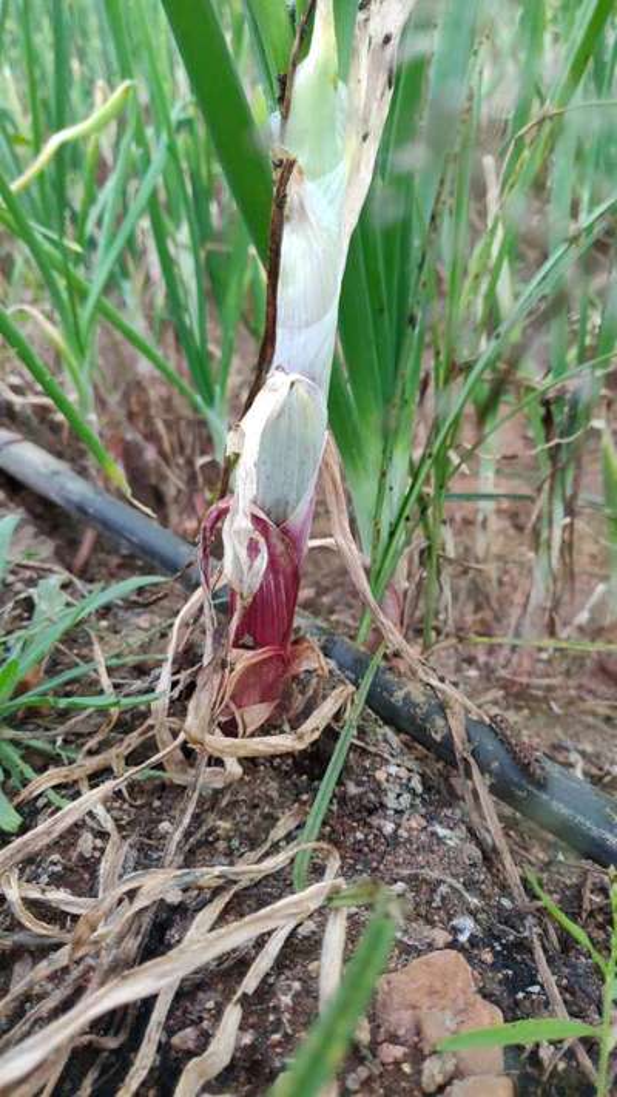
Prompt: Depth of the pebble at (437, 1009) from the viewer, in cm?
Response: It's roughly 40 centimetres from the lens.

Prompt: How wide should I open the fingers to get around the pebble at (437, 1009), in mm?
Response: Close to 34 millimetres.

